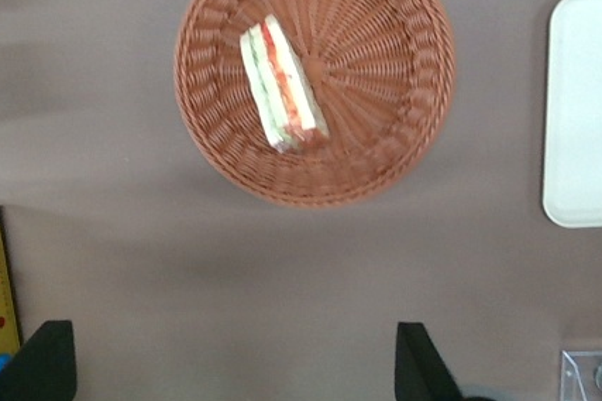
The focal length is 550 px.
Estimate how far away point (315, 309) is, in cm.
68.8
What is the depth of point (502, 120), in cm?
62.5
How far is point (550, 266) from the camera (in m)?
0.656
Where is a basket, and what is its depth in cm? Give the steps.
Position in the image: (363, 17)
Edges: (175, 66), (453, 66)
Span in pixels = 453 - 175 = 278 px
Real span ≈ 29.0 cm
Depth = focal length · real span / span in pixels = 550 · 29.0 / 278 = 57.4 cm
